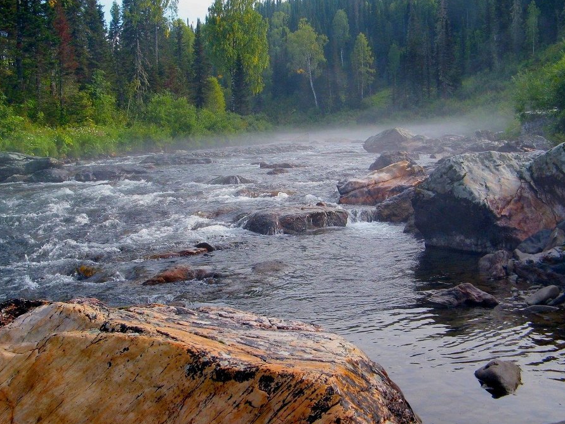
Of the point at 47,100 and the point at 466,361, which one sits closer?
the point at 466,361

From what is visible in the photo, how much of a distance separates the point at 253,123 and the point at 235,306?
49.7 m

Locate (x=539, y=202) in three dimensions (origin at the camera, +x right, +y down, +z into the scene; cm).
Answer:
(580, -22, 1212)

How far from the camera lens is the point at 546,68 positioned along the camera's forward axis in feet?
95.6

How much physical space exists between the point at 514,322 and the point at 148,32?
5648 centimetres

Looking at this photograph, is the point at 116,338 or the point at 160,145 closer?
the point at 116,338

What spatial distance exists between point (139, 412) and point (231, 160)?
104 feet

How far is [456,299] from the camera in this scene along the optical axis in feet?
28.4

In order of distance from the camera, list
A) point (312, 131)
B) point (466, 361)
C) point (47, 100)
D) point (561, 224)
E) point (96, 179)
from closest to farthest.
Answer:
point (466, 361), point (561, 224), point (96, 179), point (47, 100), point (312, 131)

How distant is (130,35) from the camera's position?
50.3 m

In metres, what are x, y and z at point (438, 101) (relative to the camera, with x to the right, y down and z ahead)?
(20.74, -14.60, 71.18)

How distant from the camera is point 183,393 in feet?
11.4

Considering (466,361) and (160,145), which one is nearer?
(466,361)

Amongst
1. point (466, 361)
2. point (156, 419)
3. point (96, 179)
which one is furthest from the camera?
point (96, 179)

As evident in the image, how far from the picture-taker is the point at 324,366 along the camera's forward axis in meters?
3.72

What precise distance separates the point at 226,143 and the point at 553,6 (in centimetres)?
5519

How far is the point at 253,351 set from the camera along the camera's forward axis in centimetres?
395

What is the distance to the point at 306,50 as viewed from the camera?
78.7 meters

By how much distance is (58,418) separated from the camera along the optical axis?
3.59m

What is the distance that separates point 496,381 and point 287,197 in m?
14.4

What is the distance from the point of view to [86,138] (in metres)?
35.8

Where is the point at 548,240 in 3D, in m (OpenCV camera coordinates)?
(5.44, 0.59, 11.00)

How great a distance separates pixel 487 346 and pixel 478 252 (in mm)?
5529
